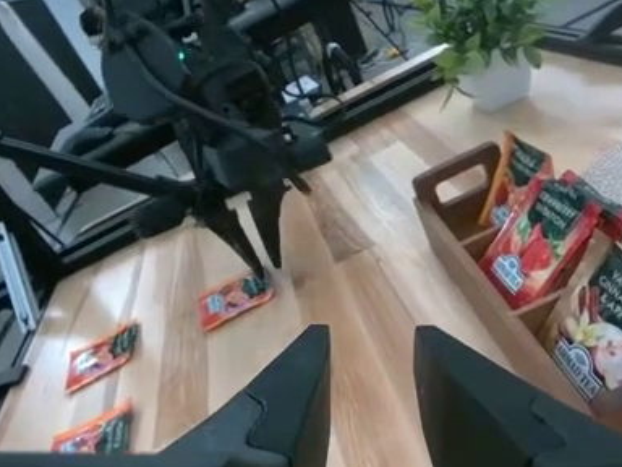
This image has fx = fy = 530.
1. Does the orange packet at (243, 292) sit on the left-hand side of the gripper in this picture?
Yes
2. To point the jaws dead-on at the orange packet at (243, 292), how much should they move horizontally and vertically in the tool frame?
8.5 cm to the left / 15.3 cm down
